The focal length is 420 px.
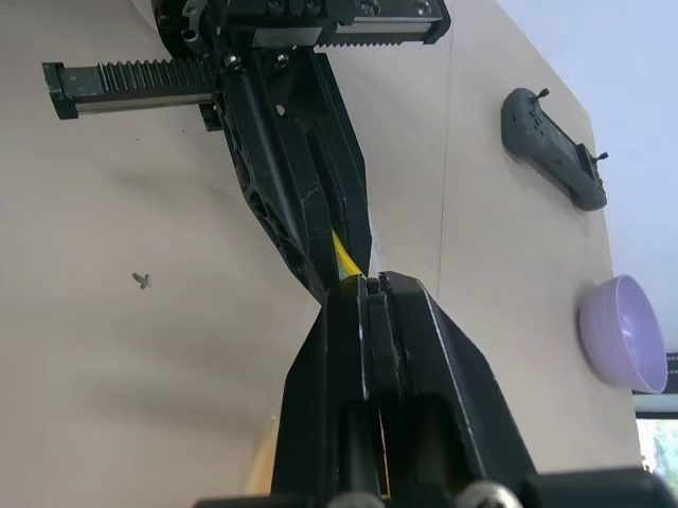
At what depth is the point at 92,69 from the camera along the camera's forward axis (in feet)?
0.376

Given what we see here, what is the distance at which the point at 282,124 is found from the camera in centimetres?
11.8

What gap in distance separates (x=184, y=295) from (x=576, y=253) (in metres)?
0.507

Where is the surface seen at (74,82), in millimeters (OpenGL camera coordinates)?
(-71, 46, -112)

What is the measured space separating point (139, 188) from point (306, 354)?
14.0cm

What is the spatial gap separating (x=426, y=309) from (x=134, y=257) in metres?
0.138

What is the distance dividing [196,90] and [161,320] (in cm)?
9.4

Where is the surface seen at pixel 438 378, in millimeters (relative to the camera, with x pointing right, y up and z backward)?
(15, -19, -61)

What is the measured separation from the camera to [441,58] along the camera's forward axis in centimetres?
41.6

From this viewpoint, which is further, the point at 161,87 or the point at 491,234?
the point at 491,234

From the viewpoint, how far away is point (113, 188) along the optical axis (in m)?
0.170

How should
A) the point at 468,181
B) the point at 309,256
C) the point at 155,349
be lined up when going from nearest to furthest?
the point at 309,256, the point at 155,349, the point at 468,181

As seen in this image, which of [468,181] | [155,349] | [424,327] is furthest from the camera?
[468,181]

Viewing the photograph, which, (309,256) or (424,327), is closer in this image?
(424,327)

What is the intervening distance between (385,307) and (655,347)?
1.896 ft

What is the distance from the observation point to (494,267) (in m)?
0.375

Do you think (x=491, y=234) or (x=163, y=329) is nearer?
(x=163, y=329)

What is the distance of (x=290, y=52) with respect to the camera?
12.9cm

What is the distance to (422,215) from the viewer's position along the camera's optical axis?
320 mm

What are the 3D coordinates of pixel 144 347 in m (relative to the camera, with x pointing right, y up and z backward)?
(-0.075, -0.038, -0.163)

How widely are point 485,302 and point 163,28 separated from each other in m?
0.306

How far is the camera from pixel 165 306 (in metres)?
0.173

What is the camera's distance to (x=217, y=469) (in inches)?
6.65
